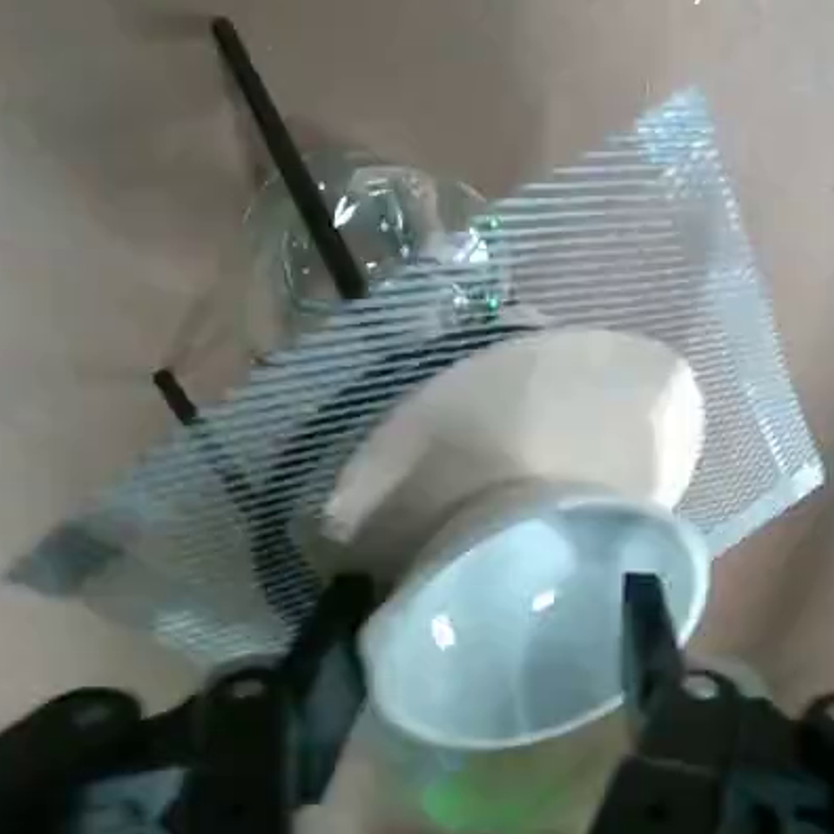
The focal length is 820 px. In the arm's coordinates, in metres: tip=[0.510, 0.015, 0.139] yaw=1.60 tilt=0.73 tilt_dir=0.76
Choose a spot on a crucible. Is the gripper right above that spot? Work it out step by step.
Crucible: pixel (531, 542)
Spot straight below the gripper: (497, 609)
Gap right in the picture ~ 0.008 m
Gap up in the picture ~ 0.018 m
Picture right, in the arm's axes = (cos(yaw), sin(yaw)) = (cos(1.60), sin(1.60)) = (-0.029, 1.000)
Picture up, in the arm's axes = (-sin(yaw), cos(yaw)) = (-1.000, -0.029)
Move = gap right * picture right + gap up * picture up = 0.008 * (-0.029, 1.000) + 0.018 * (-1.000, -0.029) = (-0.018, 0.007) m
Goal = tip + move = (0.510, 0.015) + (-0.018, 0.007) = (0.492, 0.022) m
Distance to move = sqrt((-0.018)**2 + 0.007**2) = 0.019 m
Lined up (within 0.02 m)? 0.019 < 0.02, so yes
